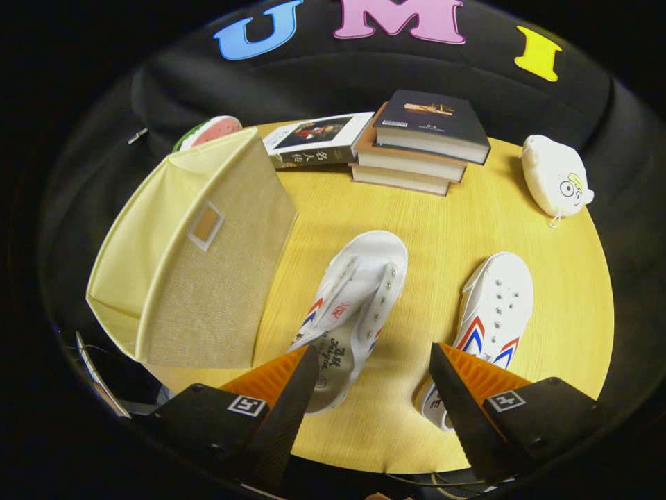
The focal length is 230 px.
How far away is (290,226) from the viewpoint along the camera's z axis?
0.346 metres

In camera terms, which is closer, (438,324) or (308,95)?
(438,324)

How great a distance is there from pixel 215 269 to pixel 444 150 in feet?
1.078

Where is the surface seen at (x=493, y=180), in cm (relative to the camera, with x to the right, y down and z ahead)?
(29.9, -16.1, 33.8)

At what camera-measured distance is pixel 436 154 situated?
0.276 metres

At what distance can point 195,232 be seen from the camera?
0.520 feet

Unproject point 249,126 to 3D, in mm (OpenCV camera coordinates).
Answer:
(-347, -537, 714)

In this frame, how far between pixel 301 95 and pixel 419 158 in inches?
22.32

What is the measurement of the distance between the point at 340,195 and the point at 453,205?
0.186 m

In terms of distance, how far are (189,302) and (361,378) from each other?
0.202 m

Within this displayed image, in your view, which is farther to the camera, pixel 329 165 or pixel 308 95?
pixel 308 95

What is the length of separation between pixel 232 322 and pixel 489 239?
1.176ft

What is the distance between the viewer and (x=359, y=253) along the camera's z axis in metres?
0.245

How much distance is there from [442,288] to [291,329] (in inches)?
7.84

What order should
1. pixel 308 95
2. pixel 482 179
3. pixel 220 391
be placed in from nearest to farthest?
pixel 220 391, pixel 482 179, pixel 308 95

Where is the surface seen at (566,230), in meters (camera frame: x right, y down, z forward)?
(0.410, -0.049, 0.243)

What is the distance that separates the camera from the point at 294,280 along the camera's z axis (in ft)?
1.007

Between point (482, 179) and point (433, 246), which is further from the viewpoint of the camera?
point (482, 179)

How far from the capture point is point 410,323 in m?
0.242

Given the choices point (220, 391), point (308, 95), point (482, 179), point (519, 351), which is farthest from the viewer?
point (308, 95)

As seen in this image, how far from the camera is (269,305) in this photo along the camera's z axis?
295mm

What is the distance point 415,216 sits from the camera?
0.321 m

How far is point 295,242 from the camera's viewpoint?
0.340 m
